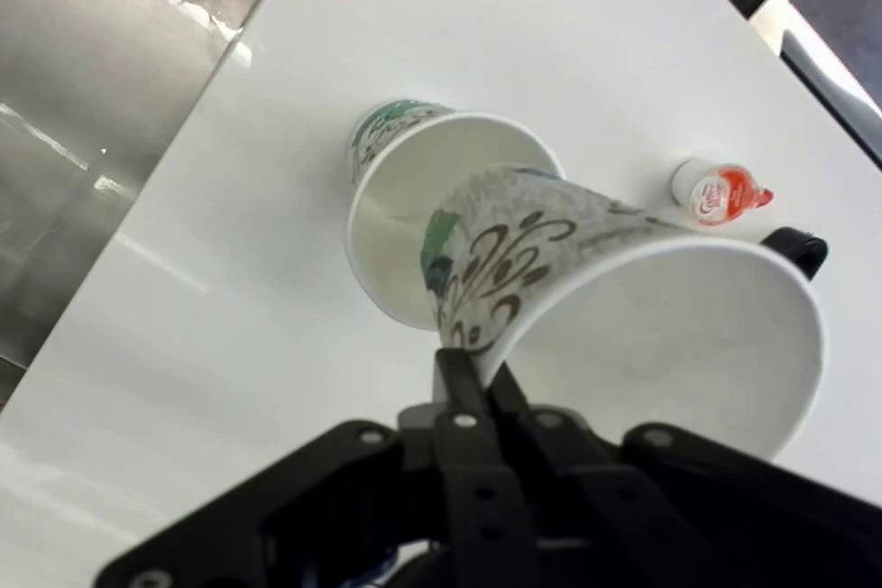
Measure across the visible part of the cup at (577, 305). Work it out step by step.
True size: about 11.4 cm
Edges: (420, 253), (818, 386)
Size in the image = sqrt((818 - 420)^2 + (386 - 253)^2) = 420 px
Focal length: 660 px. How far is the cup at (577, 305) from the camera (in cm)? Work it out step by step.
Distance from the camera = focal length * true size / size in the image = 660 * 11.4 / 420 = 17.9 cm
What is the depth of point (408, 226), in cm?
25.5
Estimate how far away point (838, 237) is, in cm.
39.9
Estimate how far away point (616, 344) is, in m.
0.20
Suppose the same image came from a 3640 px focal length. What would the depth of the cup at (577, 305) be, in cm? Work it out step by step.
Distance from the camera = focal length * true size / size in the image = 3640 * 11.4 / 420 = 98.8 cm
